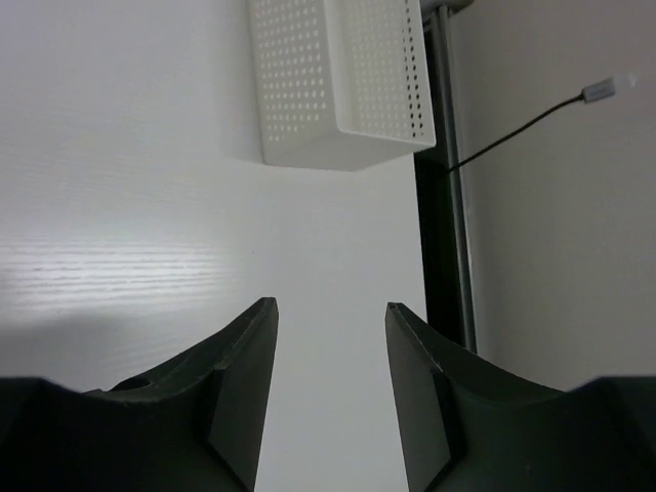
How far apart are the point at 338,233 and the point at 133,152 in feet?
0.656

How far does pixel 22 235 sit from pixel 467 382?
10.88 inches

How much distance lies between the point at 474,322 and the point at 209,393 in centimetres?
65.6

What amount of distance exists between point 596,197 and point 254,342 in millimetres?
588

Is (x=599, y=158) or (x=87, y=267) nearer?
(x=87, y=267)

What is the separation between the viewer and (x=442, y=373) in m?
0.079

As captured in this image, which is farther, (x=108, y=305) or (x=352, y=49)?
(x=352, y=49)

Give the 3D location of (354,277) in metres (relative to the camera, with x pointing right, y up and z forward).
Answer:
(0.019, -0.027, 0.421)

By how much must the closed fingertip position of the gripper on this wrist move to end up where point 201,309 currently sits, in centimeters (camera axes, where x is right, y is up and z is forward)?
(-10.1, -2.4, 16.4)

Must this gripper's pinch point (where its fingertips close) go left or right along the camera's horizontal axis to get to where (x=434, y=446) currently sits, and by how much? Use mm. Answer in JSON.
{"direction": "right", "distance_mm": 22}

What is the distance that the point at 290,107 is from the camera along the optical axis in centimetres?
32.5

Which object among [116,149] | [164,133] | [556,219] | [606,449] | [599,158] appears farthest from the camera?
[556,219]

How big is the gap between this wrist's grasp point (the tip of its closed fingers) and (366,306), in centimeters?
28.5

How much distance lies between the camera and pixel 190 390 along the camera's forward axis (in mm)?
67

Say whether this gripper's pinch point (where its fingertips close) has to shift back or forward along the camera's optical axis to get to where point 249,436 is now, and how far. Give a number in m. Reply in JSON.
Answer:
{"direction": "back", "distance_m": 0.046}

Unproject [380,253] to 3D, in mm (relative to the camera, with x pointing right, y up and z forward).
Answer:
(50, -3, 450)

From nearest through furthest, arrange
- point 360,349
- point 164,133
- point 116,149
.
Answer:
point 116,149 → point 164,133 → point 360,349

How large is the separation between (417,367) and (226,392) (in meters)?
0.042

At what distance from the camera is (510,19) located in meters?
0.630

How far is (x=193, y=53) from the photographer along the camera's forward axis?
324mm

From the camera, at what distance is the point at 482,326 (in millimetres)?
678

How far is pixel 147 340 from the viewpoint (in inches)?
11.22

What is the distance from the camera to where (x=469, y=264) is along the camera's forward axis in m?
0.679

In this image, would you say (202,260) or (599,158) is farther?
(599,158)

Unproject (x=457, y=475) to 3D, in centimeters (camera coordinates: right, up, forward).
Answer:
(2.0, -3.7, 6.5)

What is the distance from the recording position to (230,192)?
1.103ft

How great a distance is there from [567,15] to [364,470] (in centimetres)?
65.6
